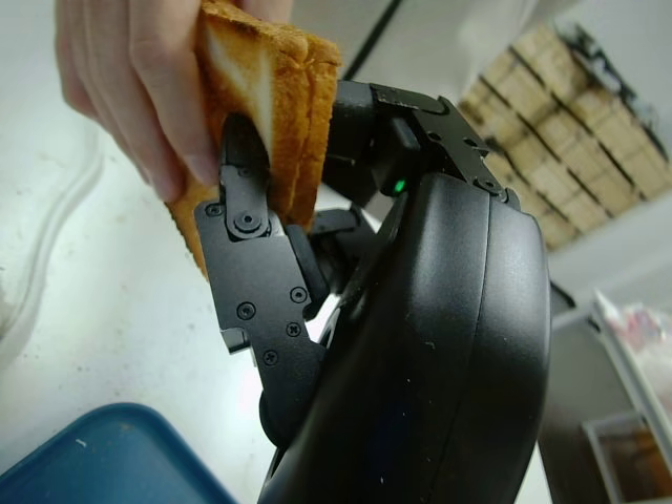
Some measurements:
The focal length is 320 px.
Prompt: The point at (604, 450) and the point at (594, 189): which is further from the camera?
Response: the point at (594, 189)

Prompt: The point at (295, 418) and the point at (212, 311): which is further from the camera?
Response: the point at (212, 311)

Prompt: The point at (586, 278) and the point at (250, 221): which is further from the camera?
Response: the point at (586, 278)

Prompt: How far away does the point at (627, 221) sit from the point where this was shot? [cm] Round it.
Response: 284 cm

Prompt: distance the point at (586, 278) and the point at (212, 311)
[cm] Round it.
Response: 396 cm

